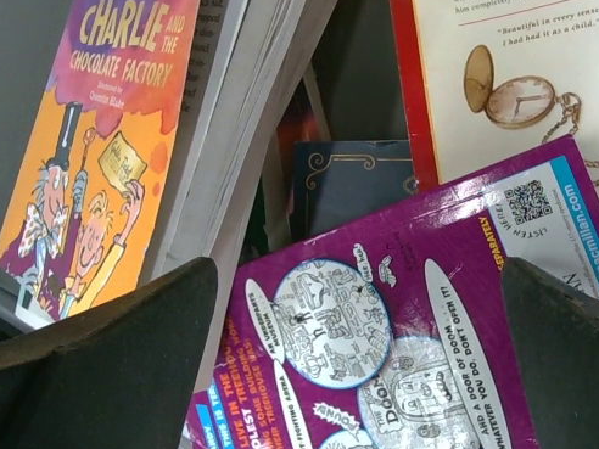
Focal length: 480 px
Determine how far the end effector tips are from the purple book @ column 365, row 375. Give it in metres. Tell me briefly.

0.056m from the fingertips.

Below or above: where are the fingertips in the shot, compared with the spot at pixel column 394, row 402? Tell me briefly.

In the shot, the fingertips are above the spot at pixel column 394, row 402.

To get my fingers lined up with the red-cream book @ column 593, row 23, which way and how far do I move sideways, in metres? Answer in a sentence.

It comes to 0.090m to the right.

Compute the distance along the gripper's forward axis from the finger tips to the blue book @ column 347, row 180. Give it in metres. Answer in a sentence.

It's 0.069m.

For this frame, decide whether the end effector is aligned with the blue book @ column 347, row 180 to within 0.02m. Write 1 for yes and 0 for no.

0

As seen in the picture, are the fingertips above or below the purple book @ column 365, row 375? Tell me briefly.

In the picture, the fingertips are above the purple book @ column 365, row 375.

